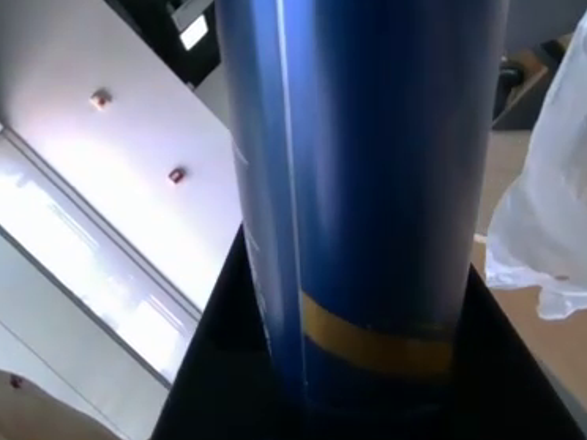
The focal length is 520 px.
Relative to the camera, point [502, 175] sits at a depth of 72.8 cm.
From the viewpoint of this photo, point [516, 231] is 44.4 cm away.
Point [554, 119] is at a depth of 47.4 cm.
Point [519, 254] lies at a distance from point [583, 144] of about 15.0 cm.
